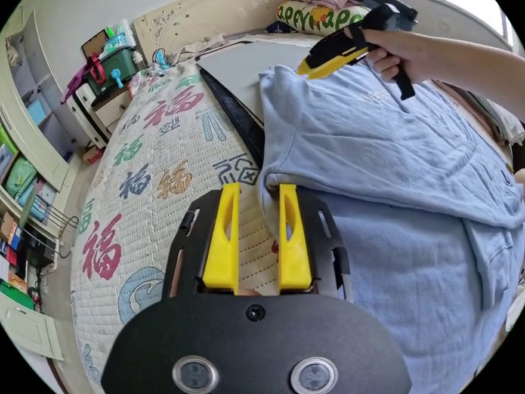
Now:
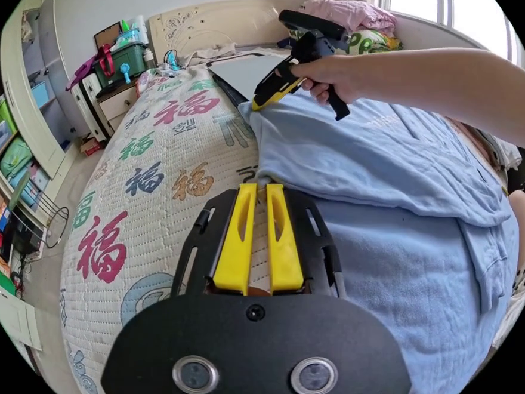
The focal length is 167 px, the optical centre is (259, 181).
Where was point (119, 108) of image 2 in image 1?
[115, 113]
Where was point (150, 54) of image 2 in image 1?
[139, 56]
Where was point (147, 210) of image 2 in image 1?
[137, 211]
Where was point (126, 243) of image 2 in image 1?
[120, 242]
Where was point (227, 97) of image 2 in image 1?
[210, 91]
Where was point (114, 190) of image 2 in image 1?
[110, 195]
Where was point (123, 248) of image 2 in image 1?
[118, 247]
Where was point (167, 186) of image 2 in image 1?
[153, 186]
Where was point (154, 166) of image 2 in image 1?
[143, 168]
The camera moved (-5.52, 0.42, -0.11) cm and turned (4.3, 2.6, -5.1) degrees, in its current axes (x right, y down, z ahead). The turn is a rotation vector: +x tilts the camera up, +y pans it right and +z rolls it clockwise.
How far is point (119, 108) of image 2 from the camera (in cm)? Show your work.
Match in image 1: (115, 113)
Lens distortion: too large to triangulate
Depth ≈ 124.6 cm
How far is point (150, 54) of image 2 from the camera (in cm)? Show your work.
Match in image 1: (139, 56)
Lens distortion: too large to triangulate
Depth ≈ 133.2 cm
